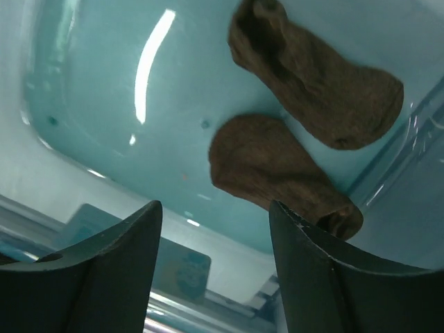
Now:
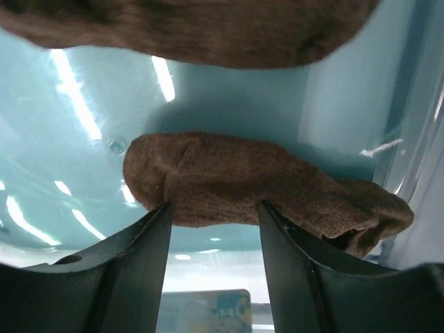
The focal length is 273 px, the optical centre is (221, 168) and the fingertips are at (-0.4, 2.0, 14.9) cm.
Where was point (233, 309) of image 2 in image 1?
[198, 264]
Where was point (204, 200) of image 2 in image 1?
[249, 176]
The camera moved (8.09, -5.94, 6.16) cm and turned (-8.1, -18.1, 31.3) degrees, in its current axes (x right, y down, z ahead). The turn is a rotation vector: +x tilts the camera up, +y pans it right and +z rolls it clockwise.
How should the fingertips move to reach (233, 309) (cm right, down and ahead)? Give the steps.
In image 1: (198, 264)
Lens distortion: small
Without the rotation = (198, 264) rotated by (8.1, 18.1, -31.3) degrees = (325, 202)
Parallax in y = 202 - 309 = -107 px
Pixels from centre = 202 - 168 = 34 px
Depth = (focal length * move down - pixels from centre * move ahead) / parallax = (273 * (-5.94) - 34 * 6.16) / (-107) = (-1621.62 - 209.44) / (-107) = -1831.06 / (-107) = 17.1 cm
Right of the camera = (x - centre x) * depth / focal length = (233 - 221) * 17.1 / 273 = 0.8 cm
Down from the camera = (y - centre y) * depth / focal length = (309 - 168) * 17.1 / 273 = 8.8 cm
From the fingertips = (right, down, depth) - fingertips = (0.8, 8.8, 17.1) - (-0.4, 2.0, 14.9) = (1.2, 6.8, 2.2) cm
Is that point where the fingertips would close? no
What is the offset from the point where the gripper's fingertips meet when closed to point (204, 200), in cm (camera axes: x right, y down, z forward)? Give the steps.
In image 1: (249, 176)
Lens distortion: small
Without the rotation = (249, 176) rotated by (8.1, 18.1, -31.3) degrees = (328, 96)
Parallax in x = 328 - 204 = 124 px
Pixels from centre = 328 - 221 = 107 px
Depth = (focal length * move right - pixels from centre * move ahead) / parallax = (273 * 8.09 - 107 * 6.16) / 124 = (2208.57 - 659.12) / 124 = 1549.45 / 124 = 12.5 cm
Right of the camera = (x - centre x) * depth / focal length = (204 - 221) * 12.5 / 273 = -0.8 cm
Down from the camera = (y - centre y) * depth / focal length = (200 - 168) * 12.5 / 273 = 1.5 cm
From the fingertips = (right, down, depth) - fingertips = (-0.8, 1.5, 12.5) - (-0.4, 2.0, 14.9) = (-0.4, -0.5, -2.4) cm
Is that point where the fingertips would close? no
